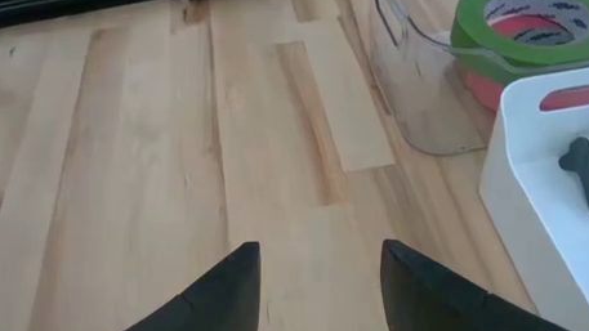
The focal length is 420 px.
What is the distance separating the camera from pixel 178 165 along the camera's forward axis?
1.123 ft

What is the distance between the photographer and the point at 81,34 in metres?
0.47

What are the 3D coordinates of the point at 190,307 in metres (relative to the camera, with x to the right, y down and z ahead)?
(-0.017, 0.023, 0.067)

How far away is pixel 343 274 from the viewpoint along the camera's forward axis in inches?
10.72

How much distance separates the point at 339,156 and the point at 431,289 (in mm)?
259

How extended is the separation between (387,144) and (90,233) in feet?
0.78

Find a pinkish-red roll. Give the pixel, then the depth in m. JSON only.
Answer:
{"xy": [481, 85], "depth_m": 0.346}

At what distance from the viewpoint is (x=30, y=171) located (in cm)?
35.0

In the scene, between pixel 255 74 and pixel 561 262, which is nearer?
pixel 561 262

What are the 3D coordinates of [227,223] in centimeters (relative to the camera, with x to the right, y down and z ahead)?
(-4.9, 4.3, 30.4)

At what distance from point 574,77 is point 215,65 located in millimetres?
298

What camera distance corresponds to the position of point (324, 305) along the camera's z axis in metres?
0.26

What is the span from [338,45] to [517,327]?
0.39 meters

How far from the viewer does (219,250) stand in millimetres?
291

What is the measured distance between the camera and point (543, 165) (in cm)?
30.8

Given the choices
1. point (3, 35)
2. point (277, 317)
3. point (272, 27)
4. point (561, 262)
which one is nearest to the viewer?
point (561, 262)

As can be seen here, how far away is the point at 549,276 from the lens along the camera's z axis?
222 millimetres

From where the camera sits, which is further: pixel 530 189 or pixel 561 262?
pixel 530 189
